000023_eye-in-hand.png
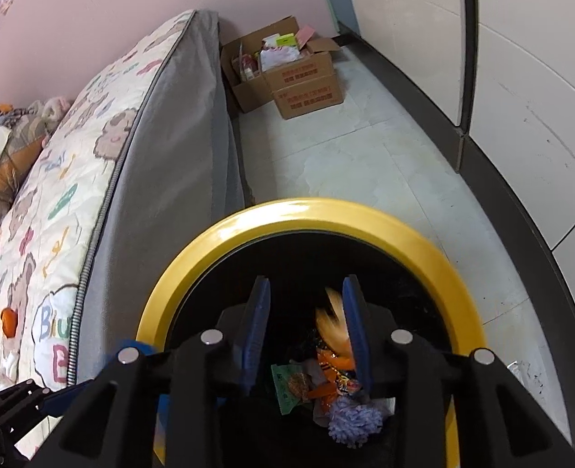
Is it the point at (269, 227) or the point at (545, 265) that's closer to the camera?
point at (269, 227)
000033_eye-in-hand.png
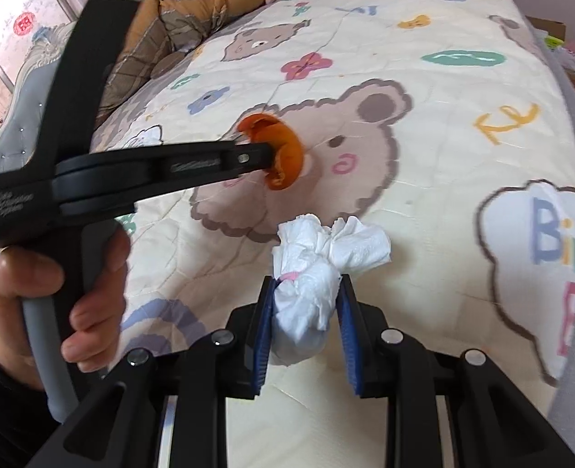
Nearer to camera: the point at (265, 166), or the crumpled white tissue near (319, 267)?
crumpled white tissue near (319, 267)
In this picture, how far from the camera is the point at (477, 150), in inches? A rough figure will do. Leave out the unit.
7
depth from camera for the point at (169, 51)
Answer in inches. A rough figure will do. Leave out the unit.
38
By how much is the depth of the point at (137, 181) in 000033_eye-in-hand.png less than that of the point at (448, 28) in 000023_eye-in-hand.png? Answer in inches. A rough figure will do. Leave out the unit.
13
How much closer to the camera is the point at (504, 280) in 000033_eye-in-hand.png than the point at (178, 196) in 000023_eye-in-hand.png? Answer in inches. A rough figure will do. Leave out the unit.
13
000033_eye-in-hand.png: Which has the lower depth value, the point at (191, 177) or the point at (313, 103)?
point at (191, 177)
